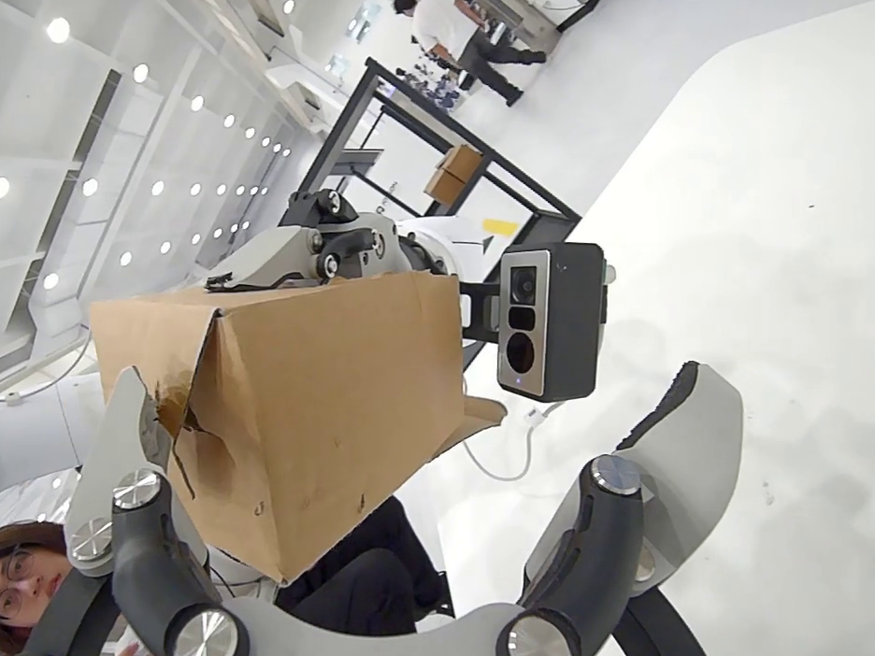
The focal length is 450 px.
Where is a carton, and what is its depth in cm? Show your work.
Pixel: (316, 420)
Edge pixels: (286, 288), (325, 552)
Apparent size = sqrt((325 - 286)^2 + (552 - 288)^2) = 267 px
Real size ≈ 7.8 cm
Depth = focal length * real size / apparent size = 450 * 7.8 / 267 = 13.1 cm
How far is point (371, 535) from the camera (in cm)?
102.4
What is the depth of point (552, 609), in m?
0.062
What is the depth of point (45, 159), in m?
3.672
